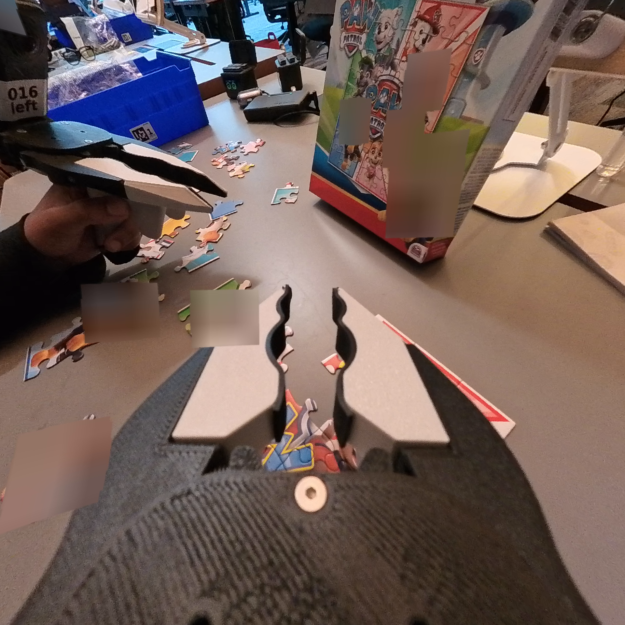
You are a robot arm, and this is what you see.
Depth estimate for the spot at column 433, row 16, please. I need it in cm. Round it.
17 centimetres.
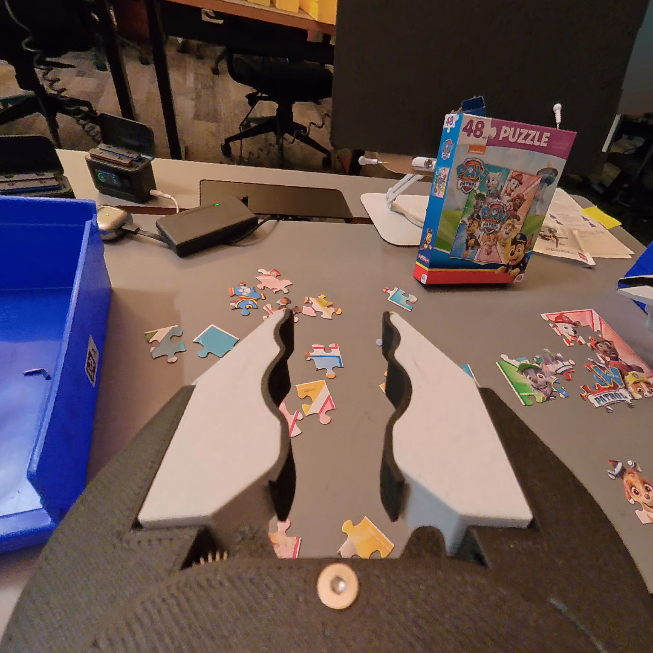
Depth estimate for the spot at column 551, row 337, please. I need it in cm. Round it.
50 centimetres.
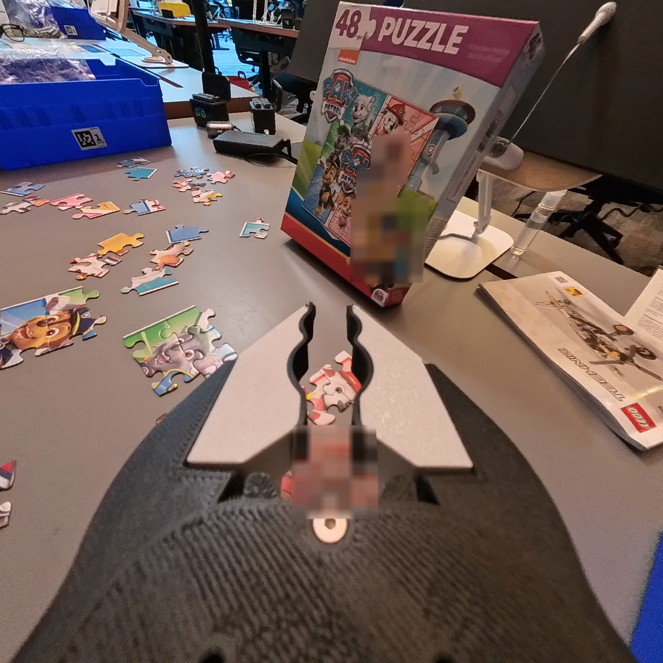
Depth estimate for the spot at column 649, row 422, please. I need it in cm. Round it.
22 centimetres.
